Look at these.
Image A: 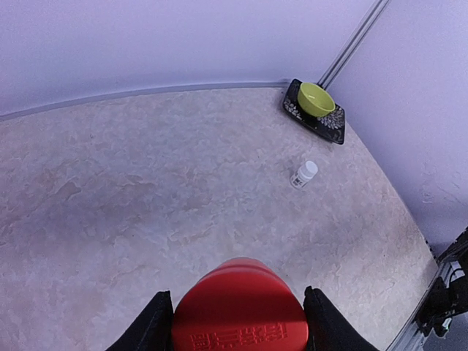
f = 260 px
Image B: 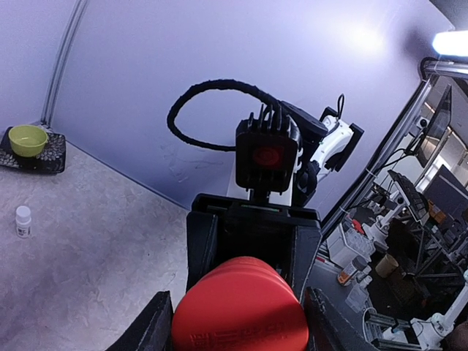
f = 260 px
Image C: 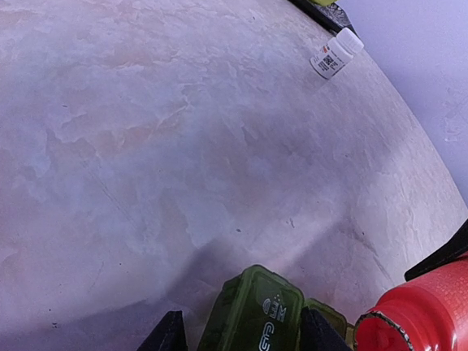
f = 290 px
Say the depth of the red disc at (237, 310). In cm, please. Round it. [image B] 8 cm.
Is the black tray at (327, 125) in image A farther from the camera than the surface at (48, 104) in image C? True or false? True.
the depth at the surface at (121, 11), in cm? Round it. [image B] 60 cm.
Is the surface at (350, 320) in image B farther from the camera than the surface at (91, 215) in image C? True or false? True.
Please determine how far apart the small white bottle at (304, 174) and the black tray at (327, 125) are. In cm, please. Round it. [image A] 27 cm.
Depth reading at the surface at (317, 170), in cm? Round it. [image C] 20 cm.
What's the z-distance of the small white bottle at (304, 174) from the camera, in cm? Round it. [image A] 49 cm.
